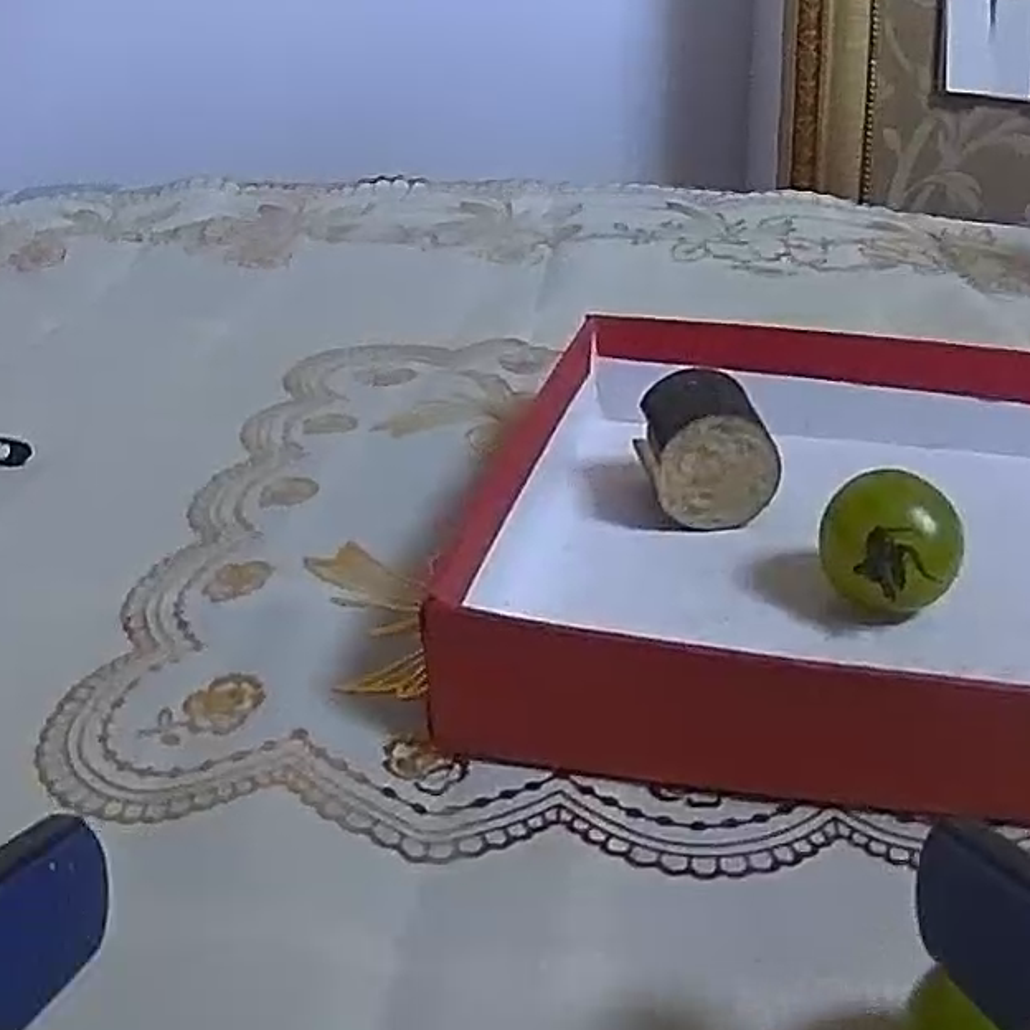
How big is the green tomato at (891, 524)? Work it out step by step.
Physical size ≈ 3.4 cm
Endpoints: (891, 469), (891, 616)
Apparent size = 616 - 469 = 147 px
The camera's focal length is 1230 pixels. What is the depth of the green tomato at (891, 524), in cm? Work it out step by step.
Depth = focal length * physical size / apparent size = 1230 * 3.4 / 147 = 28.4 cm
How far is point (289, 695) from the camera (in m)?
0.253
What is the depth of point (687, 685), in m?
0.218
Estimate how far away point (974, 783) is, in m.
0.212
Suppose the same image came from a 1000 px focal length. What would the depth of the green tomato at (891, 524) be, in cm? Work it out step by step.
Depth = focal length * physical size / apparent size = 1000 * 3.4 / 147 = 23.1 cm
